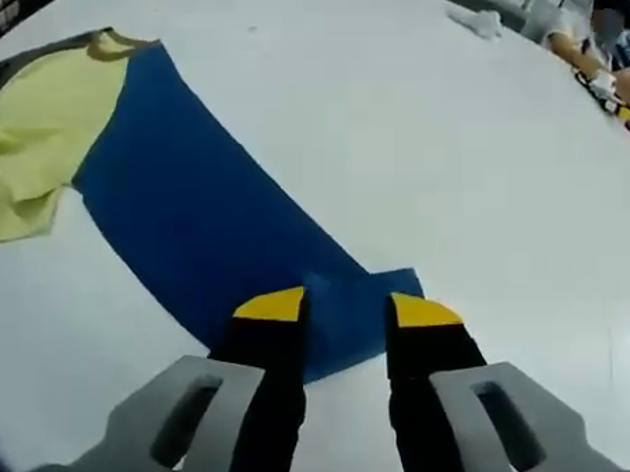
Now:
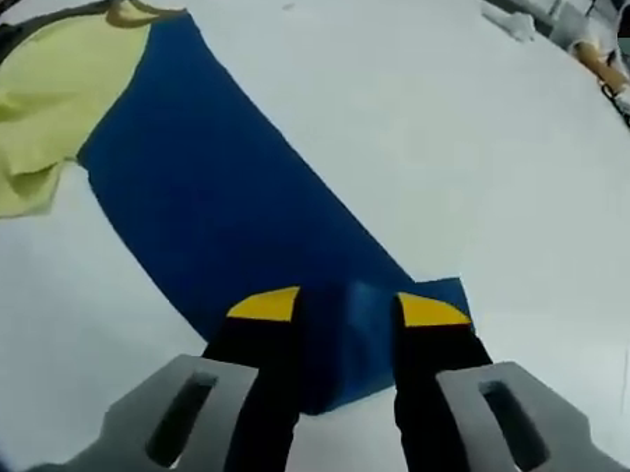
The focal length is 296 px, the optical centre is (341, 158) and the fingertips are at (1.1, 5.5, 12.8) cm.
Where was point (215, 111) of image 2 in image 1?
[189, 135]
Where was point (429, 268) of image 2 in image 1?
[386, 262]
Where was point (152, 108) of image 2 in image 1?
[134, 136]
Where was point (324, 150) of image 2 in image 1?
[288, 164]
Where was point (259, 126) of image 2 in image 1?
[232, 150]
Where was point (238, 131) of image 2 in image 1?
[209, 153]
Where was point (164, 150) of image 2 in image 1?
[146, 173]
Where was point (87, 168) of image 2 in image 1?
[82, 192]
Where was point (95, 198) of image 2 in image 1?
[91, 219]
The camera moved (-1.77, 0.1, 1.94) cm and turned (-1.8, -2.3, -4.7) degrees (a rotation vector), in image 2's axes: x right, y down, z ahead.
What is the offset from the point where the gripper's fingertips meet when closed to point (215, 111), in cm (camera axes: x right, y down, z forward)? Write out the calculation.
Same point in image 1: (189, 135)
Lens distortion: too large to triangulate
Depth by eye ≈ 20.4 cm
Right of the camera ≈ -9.3 cm
Down from the camera ≈ -3.5 cm
From the fingertips = (right, down, depth) - fingertips = (-9.3, -3.5, 20.4) - (1.1, 5.5, 12.8) = (-10.4, -9.0, 7.6) cm
Between the fingers? no
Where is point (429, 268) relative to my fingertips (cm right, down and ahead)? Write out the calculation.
Same point in image 1: (386, 262)
Lens distortion: too large to triangulate
Depth by eye ≈ 16.8 cm
Right of the camera ≈ 5.4 cm
Down from the camera ≈ 6.8 cm
From the fingertips = (right, down, depth) - fingertips = (5.4, 6.8, 16.8) - (1.1, 5.5, 12.8) = (4.3, 1.3, 4.0) cm
Between the fingers? no
